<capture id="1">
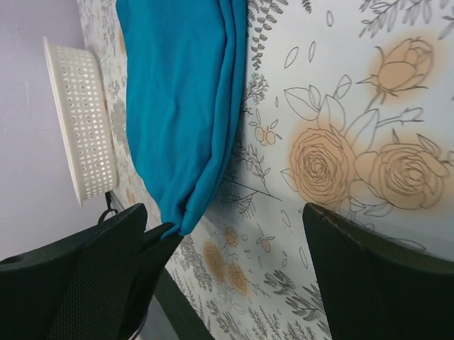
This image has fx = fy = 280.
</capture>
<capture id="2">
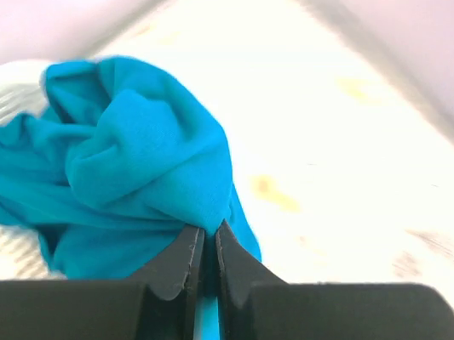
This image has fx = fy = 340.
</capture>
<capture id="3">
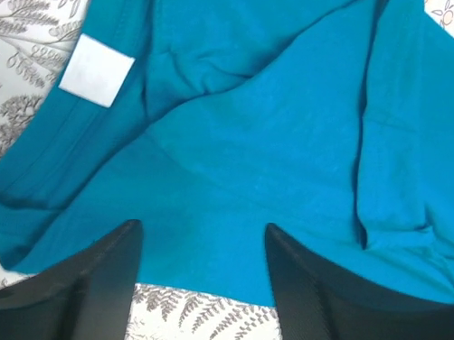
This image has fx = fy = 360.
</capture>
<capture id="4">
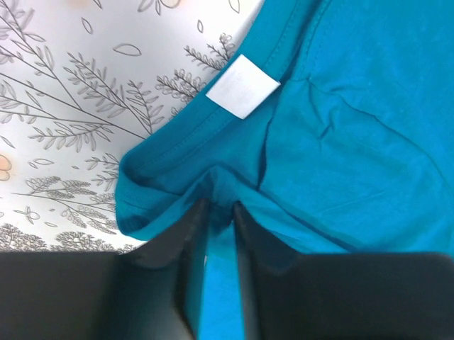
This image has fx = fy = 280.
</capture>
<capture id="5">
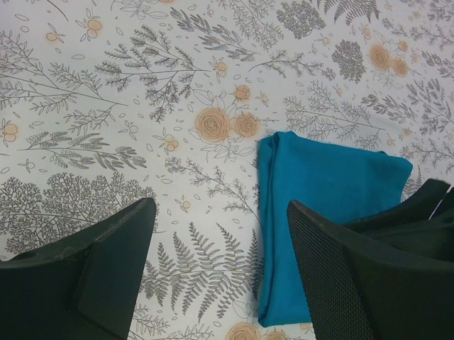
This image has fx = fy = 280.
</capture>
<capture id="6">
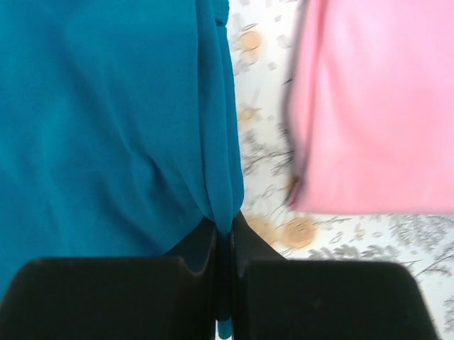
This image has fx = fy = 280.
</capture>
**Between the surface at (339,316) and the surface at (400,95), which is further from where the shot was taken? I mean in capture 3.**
The surface at (400,95).

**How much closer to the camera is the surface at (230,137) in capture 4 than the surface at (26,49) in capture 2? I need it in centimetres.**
22.0cm.

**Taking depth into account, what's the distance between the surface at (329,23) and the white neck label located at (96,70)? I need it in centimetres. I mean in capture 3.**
11.6cm.

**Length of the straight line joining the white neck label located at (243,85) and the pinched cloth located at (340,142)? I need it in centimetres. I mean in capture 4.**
6.9cm.

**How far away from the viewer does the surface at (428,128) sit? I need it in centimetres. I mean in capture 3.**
24.1cm.

